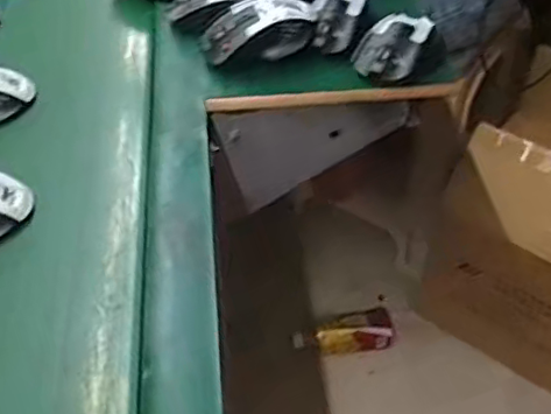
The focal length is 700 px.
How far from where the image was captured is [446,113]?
4.271 feet

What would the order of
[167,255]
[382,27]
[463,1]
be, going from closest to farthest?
[167,255], [382,27], [463,1]

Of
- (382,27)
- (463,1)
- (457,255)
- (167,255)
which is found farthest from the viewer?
(457,255)

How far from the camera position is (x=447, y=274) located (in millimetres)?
1259

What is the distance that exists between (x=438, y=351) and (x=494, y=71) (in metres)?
0.53

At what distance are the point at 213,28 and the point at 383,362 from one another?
2.667ft

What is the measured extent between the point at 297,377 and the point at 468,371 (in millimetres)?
313

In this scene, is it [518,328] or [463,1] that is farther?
[518,328]

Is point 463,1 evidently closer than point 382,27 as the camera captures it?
No

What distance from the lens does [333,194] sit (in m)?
1.51

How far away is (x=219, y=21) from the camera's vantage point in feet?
2.31

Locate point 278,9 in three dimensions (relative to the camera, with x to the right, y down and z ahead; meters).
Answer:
(0.003, -0.195, 0.690)

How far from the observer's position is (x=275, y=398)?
4.002 ft

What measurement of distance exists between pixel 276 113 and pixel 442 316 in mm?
756

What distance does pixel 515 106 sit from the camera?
1377mm

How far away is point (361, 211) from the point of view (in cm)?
149.6

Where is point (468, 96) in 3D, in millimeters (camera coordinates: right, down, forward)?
(331, -191, 1228)

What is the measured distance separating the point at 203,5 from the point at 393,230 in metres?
0.84

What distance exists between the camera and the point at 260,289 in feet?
4.24

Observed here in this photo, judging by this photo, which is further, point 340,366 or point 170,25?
point 340,366

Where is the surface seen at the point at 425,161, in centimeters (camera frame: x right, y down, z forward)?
(28.8, -8.9, 137.6)

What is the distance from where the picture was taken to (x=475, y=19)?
113.3 cm

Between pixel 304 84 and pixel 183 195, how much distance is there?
183mm
